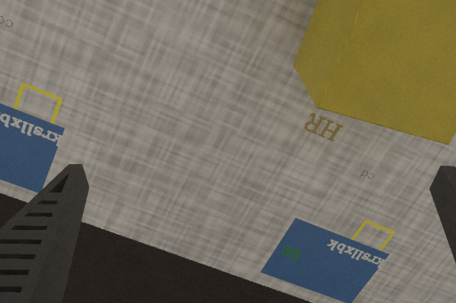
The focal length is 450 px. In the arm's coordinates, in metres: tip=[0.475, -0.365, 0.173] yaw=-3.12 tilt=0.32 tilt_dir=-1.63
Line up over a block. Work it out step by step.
Block: pixel (397, 28)
Where the gripper would land: (237, 59)
Offset right in the image: about 0.056 m
Offset up in the image: about 0.030 m
Image right, in the arm's axes = (cos(yaw), sin(yaw)) = (cos(-3.12), sin(-3.12)) = (-1.000, -0.022)
Image up, in the arm's axes = (-sin(yaw), cos(yaw)) = (0.022, -1.000)
Move = offset right * image right + offset up * image up = 0.056 * (-1.000, -0.022) + 0.030 * (0.022, -1.000) = (-0.055, -0.031) m
Goal = tip + move = (0.475, -0.365) + (-0.055, -0.031) = (0.420, -0.396) m
Distance to move = sqrt((-0.055)^2 + (-0.031)^2) = 0.063 m
Lined up already (within 0.02 m)? 0.063 >= 0.02, so no
